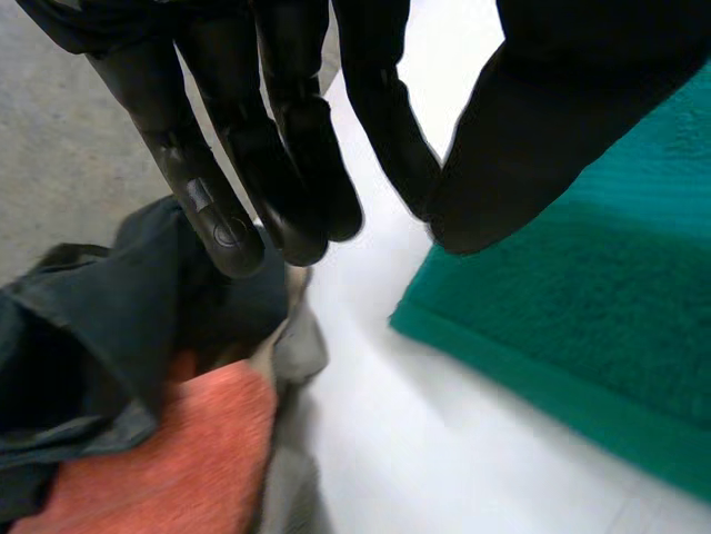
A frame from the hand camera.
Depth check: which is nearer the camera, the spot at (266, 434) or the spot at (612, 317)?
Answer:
the spot at (612, 317)
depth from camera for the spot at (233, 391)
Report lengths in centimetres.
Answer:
22.0 centimetres
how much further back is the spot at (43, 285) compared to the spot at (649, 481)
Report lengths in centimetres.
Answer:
8.4 centimetres
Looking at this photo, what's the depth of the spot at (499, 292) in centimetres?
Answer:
19.2 centimetres
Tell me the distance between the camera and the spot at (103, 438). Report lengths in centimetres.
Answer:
21.5 centimetres
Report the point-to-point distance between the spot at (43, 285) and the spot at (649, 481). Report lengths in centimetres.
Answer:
25.9 centimetres
